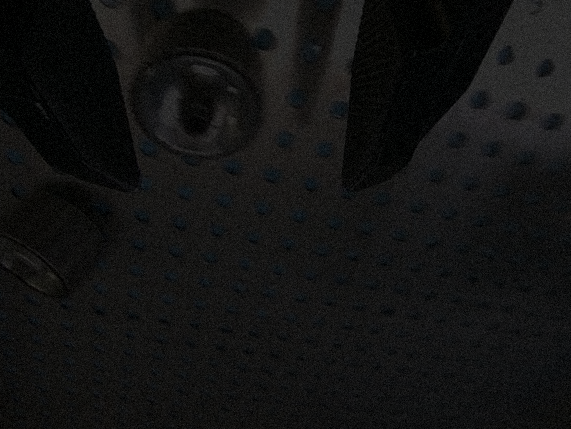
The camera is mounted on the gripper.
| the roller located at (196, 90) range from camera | 122 millimetres |
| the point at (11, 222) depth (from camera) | 152 millimetres |
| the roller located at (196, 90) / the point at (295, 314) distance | 139 millimetres |
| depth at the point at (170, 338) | 229 millimetres |
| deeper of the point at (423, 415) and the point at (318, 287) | The point at (423, 415) |
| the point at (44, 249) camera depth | 153 millimetres |
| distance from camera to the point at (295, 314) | 221 millimetres |
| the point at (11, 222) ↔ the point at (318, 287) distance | 137 millimetres |
